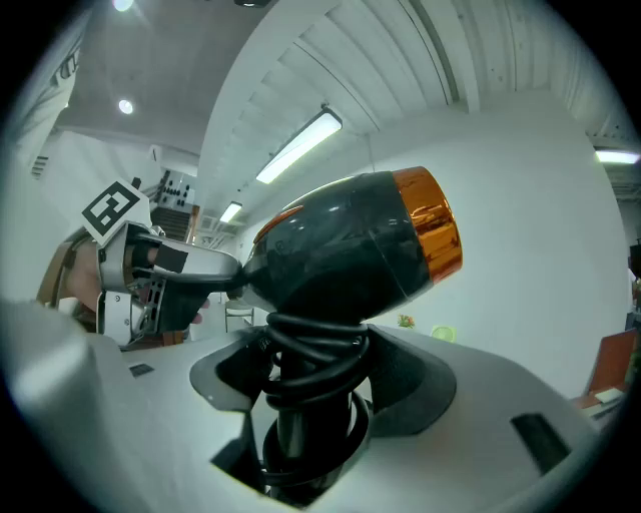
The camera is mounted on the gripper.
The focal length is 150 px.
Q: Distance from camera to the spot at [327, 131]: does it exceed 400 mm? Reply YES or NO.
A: YES.
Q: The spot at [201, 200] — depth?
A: Roughly 2432 mm from the viewpoint.
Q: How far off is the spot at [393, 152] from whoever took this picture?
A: Looks like 1093 mm.
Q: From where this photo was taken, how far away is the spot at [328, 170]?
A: It's roughly 1663 mm from the lens.
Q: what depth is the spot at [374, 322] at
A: Depth: 1081 mm.
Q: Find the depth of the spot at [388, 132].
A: 1122 mm, roughly.
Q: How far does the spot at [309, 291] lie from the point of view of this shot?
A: Around 85 mm.
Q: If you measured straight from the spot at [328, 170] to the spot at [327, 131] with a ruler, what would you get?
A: They're about 695 mm apart.
